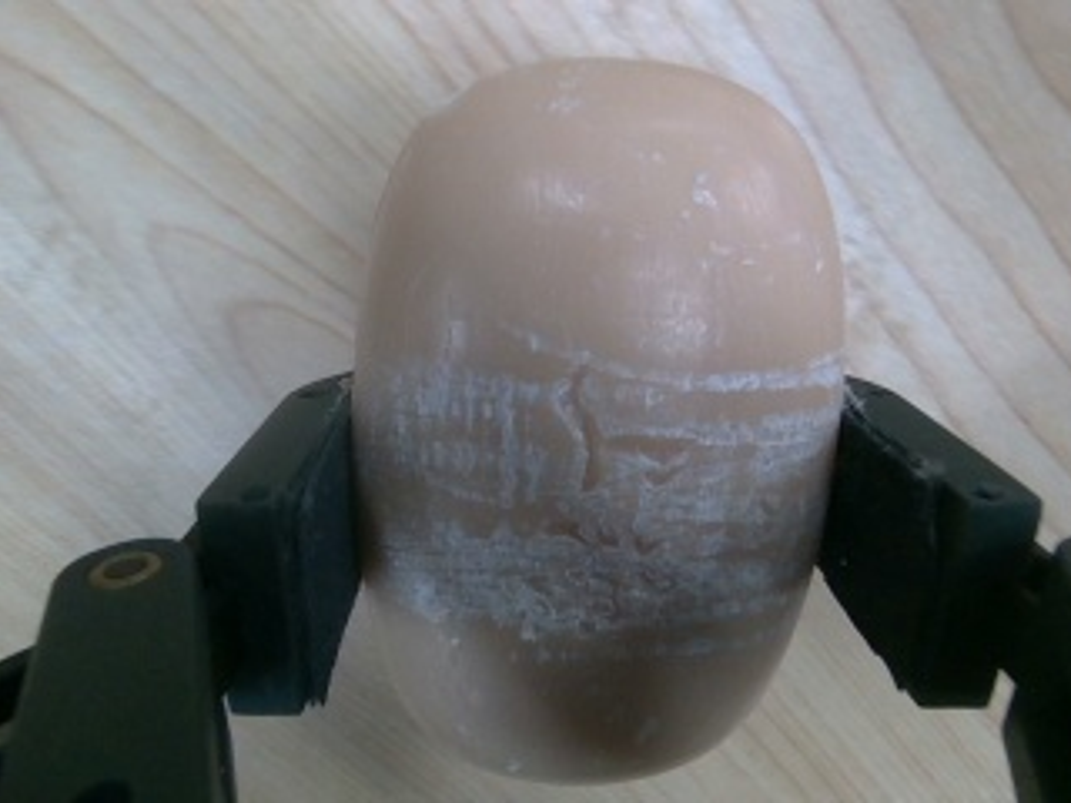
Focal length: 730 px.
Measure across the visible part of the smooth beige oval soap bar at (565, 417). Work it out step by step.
True size ≈ 5.0 cm
Edges: (355, 399), (832, 442)
Apparent size = √((832 − 355)² + (442 − 399)²) = 479 px
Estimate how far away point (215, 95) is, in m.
0.10
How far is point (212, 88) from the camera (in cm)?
10.3
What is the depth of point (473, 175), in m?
0.06
